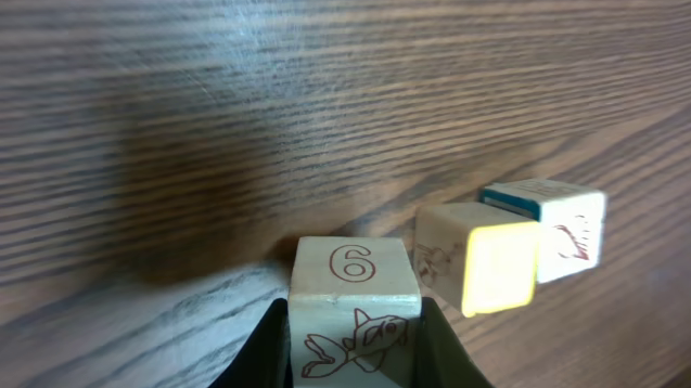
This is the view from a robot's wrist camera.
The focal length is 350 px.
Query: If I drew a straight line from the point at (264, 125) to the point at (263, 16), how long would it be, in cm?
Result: 3.1 centimeters.
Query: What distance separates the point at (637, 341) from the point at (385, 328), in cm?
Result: 21.5 centimeters.
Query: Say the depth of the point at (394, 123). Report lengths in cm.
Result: 12.2 centimeters.
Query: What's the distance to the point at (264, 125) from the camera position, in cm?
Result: 10.7 centimeters.
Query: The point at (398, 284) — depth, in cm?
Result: 8.5 centimeters.
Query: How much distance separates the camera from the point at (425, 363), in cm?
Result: 7.5 centimeters.
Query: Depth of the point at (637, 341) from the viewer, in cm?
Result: 20.8 centimeters.
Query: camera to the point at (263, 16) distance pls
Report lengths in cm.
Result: 10.0 centimeters.
